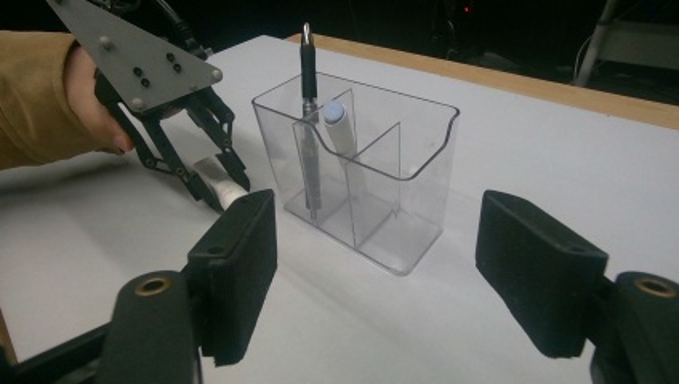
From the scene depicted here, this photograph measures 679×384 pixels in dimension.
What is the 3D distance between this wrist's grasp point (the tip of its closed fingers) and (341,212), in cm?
12.9

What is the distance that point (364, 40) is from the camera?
1.626 meters

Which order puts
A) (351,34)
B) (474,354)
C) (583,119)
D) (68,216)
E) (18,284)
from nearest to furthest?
(474,354) → (18,284) → (68,216) → (583,119) → (351,34)

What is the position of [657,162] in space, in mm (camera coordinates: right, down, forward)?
(283, -26, 308)

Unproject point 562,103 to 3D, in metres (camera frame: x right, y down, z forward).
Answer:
(0.277, -0.110, 0.429)

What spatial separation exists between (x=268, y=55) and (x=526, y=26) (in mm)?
1598

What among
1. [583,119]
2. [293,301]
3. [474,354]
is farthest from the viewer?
[583,119]

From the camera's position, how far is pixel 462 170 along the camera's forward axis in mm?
324

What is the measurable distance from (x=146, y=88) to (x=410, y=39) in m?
1.587

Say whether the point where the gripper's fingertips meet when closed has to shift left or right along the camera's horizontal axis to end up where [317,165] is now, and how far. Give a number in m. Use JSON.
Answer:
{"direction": "left", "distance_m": 0.023}

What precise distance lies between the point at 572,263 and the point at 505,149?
12.00 inches

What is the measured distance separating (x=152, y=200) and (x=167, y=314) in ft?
1.024

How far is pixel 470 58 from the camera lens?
6.905 ft

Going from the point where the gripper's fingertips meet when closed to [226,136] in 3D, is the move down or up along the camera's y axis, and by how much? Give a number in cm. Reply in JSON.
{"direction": "up", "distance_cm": 5.3}

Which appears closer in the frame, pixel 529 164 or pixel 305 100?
pixel 305 100

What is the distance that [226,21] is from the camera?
1157 mm

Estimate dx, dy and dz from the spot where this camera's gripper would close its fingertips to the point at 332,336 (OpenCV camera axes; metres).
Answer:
(-0.013, 0.082, 0.100)

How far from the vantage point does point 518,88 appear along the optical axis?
471mm

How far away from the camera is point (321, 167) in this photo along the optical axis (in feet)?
0.743

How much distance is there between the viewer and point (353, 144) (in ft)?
0.652

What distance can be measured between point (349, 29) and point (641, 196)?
58.48 inches

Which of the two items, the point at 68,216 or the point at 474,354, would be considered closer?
the point at 474,354

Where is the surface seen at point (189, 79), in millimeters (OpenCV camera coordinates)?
(-102, -77, 236)

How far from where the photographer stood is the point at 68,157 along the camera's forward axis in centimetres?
32.7

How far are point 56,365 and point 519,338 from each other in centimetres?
21.8

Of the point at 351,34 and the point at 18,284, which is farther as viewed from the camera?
the point at 351,34

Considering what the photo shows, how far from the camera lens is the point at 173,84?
9.11 inches
